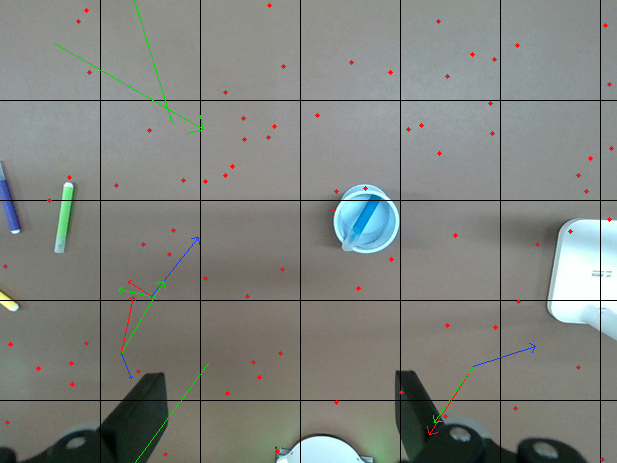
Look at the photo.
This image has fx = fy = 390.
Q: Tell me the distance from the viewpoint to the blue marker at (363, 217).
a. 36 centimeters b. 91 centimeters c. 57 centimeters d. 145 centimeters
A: c
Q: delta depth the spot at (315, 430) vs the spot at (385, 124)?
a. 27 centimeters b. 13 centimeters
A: b
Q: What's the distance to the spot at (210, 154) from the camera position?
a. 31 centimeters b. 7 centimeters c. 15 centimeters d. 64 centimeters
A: d
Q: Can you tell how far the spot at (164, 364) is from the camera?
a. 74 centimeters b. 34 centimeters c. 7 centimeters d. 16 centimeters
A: a
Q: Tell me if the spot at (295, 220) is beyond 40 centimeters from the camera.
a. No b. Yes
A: b
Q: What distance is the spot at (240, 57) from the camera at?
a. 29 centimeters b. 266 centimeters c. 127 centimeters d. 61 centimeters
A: d
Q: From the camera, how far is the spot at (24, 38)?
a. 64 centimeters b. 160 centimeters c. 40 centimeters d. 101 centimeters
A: a
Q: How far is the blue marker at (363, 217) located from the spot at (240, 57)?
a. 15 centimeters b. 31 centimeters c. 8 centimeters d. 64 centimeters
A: b
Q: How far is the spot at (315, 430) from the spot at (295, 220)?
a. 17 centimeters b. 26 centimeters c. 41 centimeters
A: c
